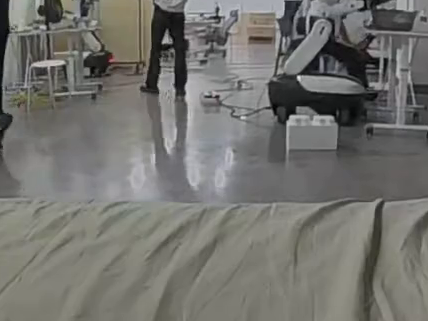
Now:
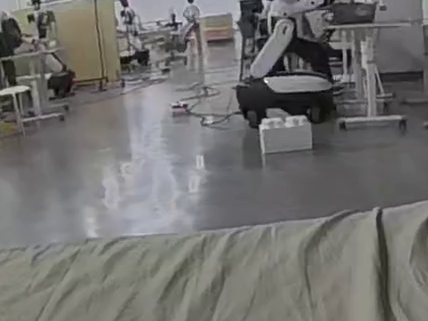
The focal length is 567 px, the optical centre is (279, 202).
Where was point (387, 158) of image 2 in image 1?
[410, 167]
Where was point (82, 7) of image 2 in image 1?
out of view
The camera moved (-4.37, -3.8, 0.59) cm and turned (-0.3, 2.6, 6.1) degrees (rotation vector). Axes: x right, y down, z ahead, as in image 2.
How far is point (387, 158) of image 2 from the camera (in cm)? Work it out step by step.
Same point in image 1: (410, 167)
Lens distortion: small
With the camera's turn undone = (410, 167) rotated by (0.3, -2.6, -6.1) degrees = (379, 152)
Disparity in x = 379 - 387 = -8 px, too small to triangulate
Depth ≈ 321.6 cm
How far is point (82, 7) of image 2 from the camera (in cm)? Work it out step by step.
Same point in image 1: out of view, so can't triangulate
Depth ≈ 674.8 cm
